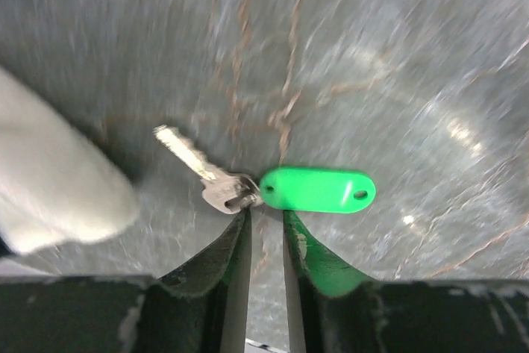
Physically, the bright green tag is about 0.048 m in length.
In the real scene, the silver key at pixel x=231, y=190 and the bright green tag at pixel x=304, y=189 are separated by 0.030 m, point to point.
